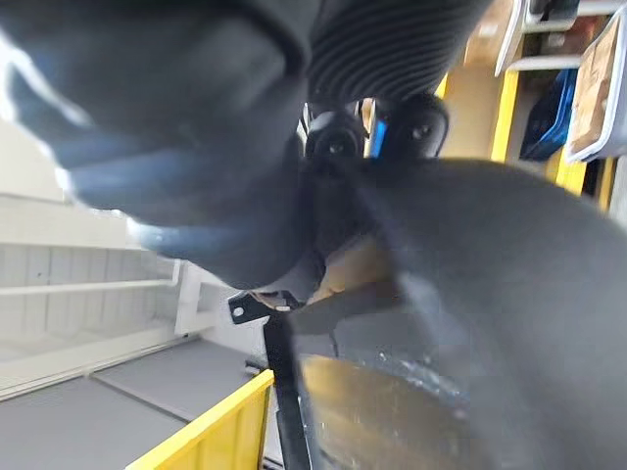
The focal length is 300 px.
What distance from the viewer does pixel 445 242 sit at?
0.222ft

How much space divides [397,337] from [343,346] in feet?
0.09

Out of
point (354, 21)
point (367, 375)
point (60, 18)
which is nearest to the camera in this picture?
point (60, 18)

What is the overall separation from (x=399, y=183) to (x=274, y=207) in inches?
1.34

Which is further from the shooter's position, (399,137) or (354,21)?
(399,137)

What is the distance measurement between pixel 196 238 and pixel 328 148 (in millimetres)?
52

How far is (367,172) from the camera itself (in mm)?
78

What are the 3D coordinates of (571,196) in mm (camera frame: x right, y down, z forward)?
(56, -11, 61)

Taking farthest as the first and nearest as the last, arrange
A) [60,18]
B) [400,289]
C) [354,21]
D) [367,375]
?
1. [367,375]
2. [400,289]
3. [354,21]
4. [60,18]

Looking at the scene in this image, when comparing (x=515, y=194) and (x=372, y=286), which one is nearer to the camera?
(x=515, y=194)

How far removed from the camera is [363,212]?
78mm

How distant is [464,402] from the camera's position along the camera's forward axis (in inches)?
2.59

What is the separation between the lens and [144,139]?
0.152ft

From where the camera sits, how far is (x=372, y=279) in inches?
3.42

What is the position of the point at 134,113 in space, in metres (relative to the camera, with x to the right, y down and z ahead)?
(-0.025, -0.019, 0.042)

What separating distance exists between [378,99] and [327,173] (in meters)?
0.02

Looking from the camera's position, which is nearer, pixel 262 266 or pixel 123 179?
pixel 123 179

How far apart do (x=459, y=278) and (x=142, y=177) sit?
0.213 ft

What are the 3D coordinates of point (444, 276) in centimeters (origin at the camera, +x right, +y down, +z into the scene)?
(3.1, 0.7, 6.5)

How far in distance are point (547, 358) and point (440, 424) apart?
0.04 m

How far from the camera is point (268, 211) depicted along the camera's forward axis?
67 mm

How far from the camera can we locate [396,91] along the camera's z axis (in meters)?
0.07

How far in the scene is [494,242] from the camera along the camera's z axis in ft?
0.18
